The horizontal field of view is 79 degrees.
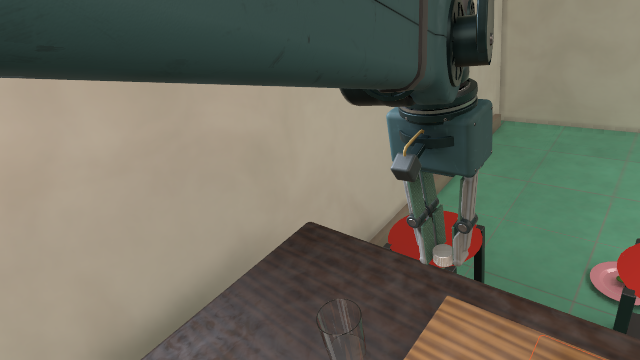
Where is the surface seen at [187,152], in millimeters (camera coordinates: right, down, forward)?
(-418, -87, 1230)

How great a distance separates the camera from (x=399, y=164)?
1.382 ft

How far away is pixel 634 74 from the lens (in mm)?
2615

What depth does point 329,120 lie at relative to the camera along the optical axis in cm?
170.9

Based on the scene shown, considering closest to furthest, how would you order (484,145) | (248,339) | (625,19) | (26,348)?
(484,145) < (248,339) < (26,348) < (625,19)

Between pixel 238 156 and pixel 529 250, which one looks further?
pixel 529 250

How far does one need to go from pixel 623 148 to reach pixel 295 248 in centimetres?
265.1

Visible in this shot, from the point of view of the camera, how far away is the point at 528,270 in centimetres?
188.2

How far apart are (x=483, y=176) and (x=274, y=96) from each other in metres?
1.79

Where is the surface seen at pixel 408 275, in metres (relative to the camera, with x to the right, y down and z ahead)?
(0.205, 0.221, 0.901)

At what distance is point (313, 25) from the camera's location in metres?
0.13

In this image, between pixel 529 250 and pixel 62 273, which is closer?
pixel 62 273

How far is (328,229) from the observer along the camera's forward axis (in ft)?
3.66

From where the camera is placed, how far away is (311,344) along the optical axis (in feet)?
2.59

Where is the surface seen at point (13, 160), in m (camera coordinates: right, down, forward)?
(-0.711, -0.045, 0.904)

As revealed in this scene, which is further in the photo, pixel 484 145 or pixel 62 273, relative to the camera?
pixel 62 273

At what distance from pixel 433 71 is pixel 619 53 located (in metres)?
3.12

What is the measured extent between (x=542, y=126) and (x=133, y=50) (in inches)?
140.23

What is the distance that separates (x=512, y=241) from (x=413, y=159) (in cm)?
192.7

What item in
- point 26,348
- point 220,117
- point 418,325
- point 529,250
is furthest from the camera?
point 529,250

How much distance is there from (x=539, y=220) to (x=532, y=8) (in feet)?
5.33

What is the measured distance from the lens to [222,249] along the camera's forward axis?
1407 millimetres

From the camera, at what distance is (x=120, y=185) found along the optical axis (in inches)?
43.15
